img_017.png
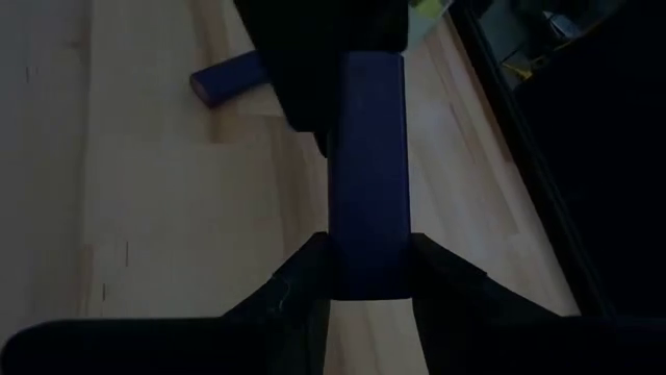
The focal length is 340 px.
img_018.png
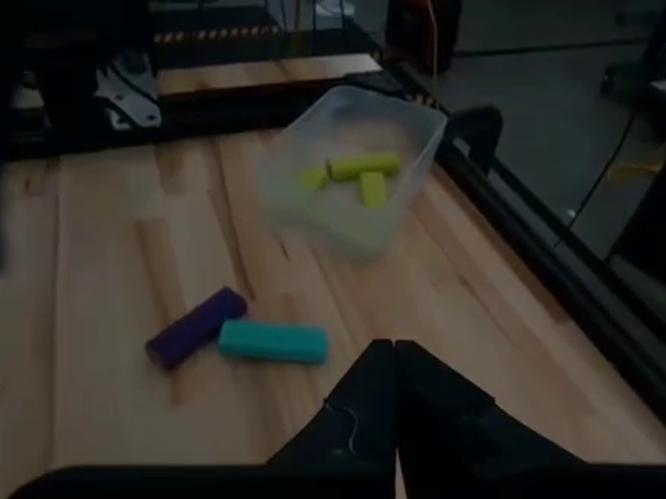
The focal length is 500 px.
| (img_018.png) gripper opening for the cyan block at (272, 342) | 1.1 in. |
